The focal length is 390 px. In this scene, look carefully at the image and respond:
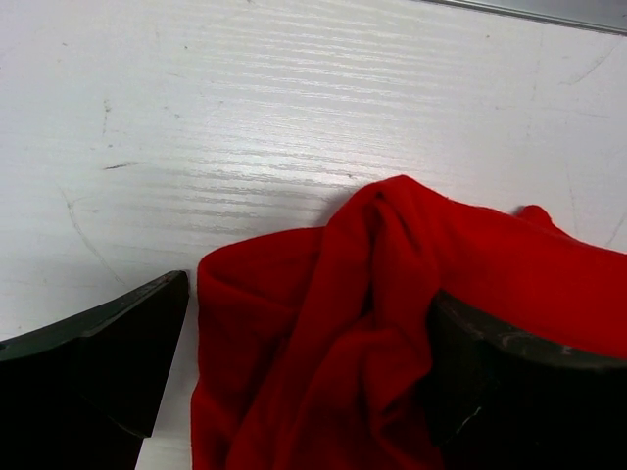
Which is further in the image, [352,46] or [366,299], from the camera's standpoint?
[352,46]

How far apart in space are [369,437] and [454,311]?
0.052 m

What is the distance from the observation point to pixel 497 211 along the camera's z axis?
14.3 cm

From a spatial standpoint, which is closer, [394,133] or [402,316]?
[402,316]

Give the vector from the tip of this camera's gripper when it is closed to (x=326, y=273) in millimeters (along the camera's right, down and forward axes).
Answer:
(12, -5, -18)

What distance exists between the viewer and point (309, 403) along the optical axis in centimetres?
12.0

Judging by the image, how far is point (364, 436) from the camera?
0.122 metres

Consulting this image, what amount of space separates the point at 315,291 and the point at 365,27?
106 mm

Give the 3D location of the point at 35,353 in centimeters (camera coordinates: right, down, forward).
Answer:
(-5.1, 2.2, 7.2)

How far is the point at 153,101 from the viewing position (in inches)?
5.82

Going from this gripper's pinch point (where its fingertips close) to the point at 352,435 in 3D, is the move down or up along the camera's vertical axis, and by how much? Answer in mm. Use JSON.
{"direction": "down", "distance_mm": 46}

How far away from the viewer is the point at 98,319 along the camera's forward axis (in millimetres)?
96

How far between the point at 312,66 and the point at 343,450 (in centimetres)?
13.9

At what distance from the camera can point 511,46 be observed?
0.156m

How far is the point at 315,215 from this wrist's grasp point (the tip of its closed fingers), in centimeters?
2.8

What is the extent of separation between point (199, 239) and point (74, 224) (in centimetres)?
4.8

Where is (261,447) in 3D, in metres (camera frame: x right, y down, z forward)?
(-0.015, 0.070, 0.127)

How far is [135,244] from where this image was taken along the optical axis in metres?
0.150

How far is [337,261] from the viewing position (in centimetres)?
13.2

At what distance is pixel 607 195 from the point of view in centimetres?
16.1

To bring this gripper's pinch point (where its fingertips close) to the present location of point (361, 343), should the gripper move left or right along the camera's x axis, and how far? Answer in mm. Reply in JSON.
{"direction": "right", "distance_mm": 23}

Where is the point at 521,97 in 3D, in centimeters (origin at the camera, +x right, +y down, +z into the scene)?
(8.9, -5.8, 15.7)

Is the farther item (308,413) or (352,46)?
(352,46)

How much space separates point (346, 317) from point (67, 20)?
0.152 metres

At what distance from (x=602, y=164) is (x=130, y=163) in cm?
19.3
